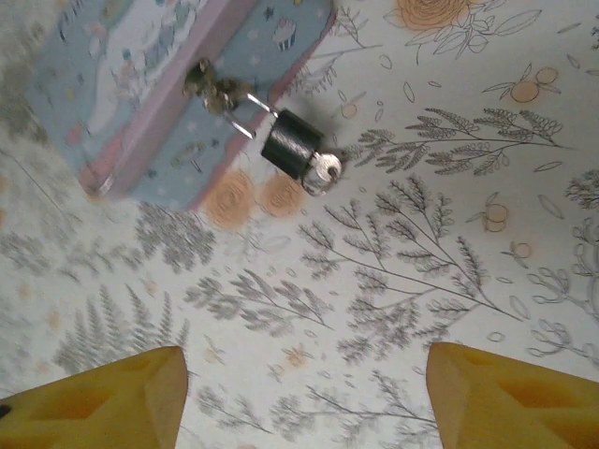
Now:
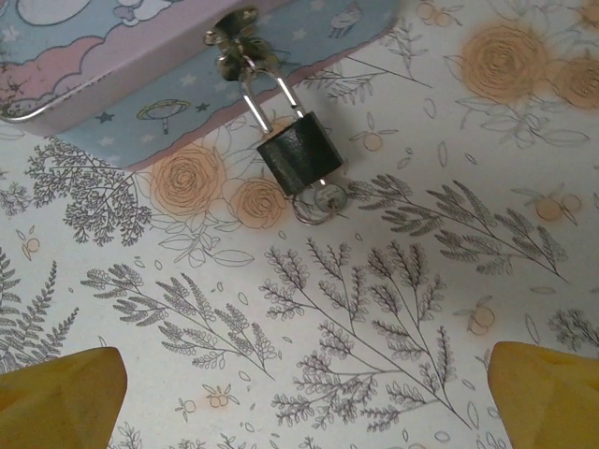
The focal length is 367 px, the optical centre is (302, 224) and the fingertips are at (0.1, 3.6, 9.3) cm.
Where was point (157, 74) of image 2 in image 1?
[166, 130]
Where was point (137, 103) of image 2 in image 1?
[167, 156]
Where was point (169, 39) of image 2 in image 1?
[160, 104]
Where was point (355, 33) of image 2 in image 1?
[300, 38]
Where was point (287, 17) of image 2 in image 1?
[236, 53]
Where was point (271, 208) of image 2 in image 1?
[291, 195]
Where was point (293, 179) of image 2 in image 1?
[292, 165]
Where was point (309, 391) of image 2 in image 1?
[363, 330]
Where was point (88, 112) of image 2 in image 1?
[137, 173]
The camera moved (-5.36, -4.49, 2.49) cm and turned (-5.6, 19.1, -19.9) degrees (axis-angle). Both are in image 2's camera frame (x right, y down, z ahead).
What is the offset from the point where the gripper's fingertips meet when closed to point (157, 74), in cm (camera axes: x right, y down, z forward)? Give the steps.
In image 1: (166, 130)
Lens distortion: small
Without the rotation = (166, 130) rotated by (5.6, -19.1, 19.9) degrees = (55, -7)
Shift in x = 55 − 157 = -102 px
Pixels from centre = 55 − 302 = -247 px
Depth = (focal length × move right − pixels from centre × move ahead) ÷ shift = (367 × (-5.36) − (-247) × 2.49) ÷ (-102) = (-1967.12 − (-615.03)) ÷ (-102) = -1352.09 ÷ (-102) = 13.3 cm
Right of the camera = (x − centre x) × depth ÷ focal length = (157 − 302) × 13.3 ÷ 367 = -5.3 cm
Down from the camera = (y − centre y) × depth ÷ focal length = (74 − 224) × 13.3 ÷ 367 = -5.4 cm
From the fingertips = (right, down, depth) − fingertips = (-5.3, -5.4, 13.3) − (0.1, 3.6, 9.3) = (-5.4, -9.0, 4.0) cm
If I closed now, would that point be between the fingertips? no
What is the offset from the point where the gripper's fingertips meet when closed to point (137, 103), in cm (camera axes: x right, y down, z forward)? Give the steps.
In image 1: (167, 156)
Lens distortion: small
Without the rotation = (167, 156) rotated by (5.6, -19.1, 19.9) degrees = (46, 24)
Shift in x = 46 − 137 = -91 px
Pixels from centre = 46 − 302 = -256 px
Depth = (focal length × move right − pixels from centre × move ahead) ÷ shift = (367 × (-5.36) − (-256) × 2.49) ÷ (-91) = (-1967.12 − (-637.44)) ÷ (-91) = -1329.68 ÷ (-91) = 14.6 cm
Right of the camera = (x − centre x) × depth ÷ focal length = (137 − 302) × 14.6 ÷ 367 = -6.6 cm
Down from the camera = (y − centre y) × depth ÷ focal length = (103 − 224) × 14.6 ÷ 367 = -4.8 cm
From the fingertips = (right, down, depth) − fingertips = (-6.6, -4.8, 14.6) − (0.1, 3.6, 9.3) = (-6.7, -8.4, 5.3) cm
If I closed now, would that point be between the fingertips? no
